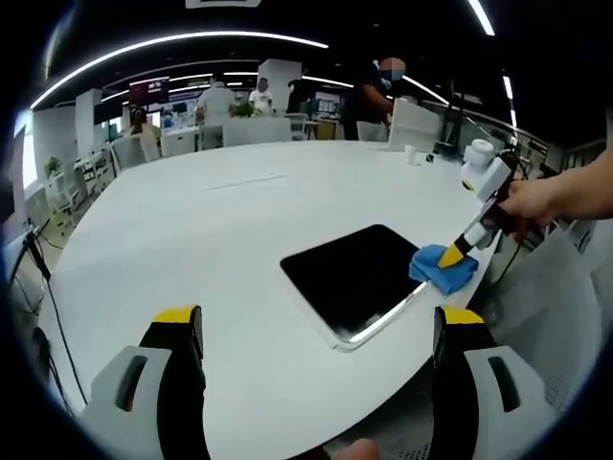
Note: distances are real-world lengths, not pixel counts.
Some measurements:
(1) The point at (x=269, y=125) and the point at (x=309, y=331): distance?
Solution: 126.1 cm.
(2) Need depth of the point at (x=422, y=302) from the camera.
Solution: 24.5 cm.
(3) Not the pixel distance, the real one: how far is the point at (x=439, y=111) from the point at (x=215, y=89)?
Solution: 498.9 cm.
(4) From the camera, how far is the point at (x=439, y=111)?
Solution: 382.8 cm.
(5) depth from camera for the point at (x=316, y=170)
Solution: 74.0 cm.
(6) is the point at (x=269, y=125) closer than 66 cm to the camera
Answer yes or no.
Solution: No.
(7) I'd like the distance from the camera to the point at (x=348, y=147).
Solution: 125.3 cm.
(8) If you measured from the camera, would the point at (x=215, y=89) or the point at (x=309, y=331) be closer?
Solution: The point at (x=309, y=331).
